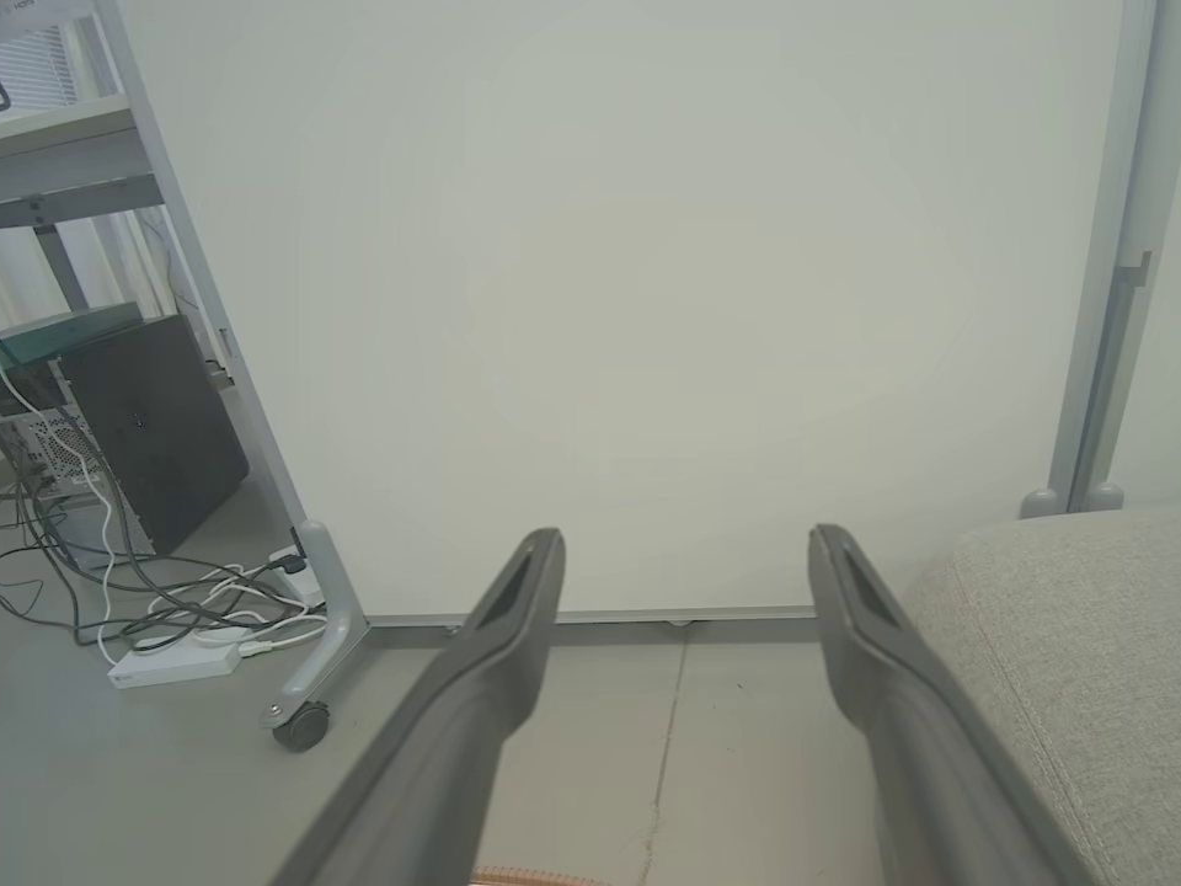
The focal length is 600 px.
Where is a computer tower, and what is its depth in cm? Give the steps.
Pixel: (128, 383)
Opposite edges: (74, 346), (164, 552)
Span in pixels = √((164 − 74)² + (552 − 346)²) = 225 px
Physical span ≈ 46.8 cm
Depth = focal length × physical span ÷ span in pixels = 600 × 46.8 ÷ 225 = 124.8 cm
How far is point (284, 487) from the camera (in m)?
0.814
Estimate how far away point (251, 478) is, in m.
1.761
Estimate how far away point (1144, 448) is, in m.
0.700
